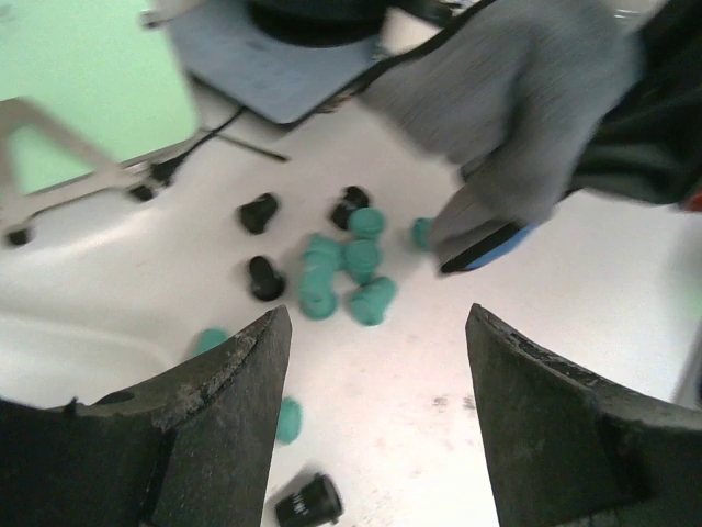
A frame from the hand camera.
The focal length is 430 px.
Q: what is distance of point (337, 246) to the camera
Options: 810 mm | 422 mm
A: 422 mm
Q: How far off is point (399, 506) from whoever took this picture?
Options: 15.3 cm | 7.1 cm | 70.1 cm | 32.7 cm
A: 32.7 cm
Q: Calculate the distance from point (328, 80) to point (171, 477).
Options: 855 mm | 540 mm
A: 540 mm
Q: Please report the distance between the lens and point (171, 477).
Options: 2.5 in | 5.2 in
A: 2.5 in
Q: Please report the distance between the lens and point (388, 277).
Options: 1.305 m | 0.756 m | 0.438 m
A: 0.438 m
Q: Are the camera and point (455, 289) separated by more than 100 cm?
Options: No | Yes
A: No
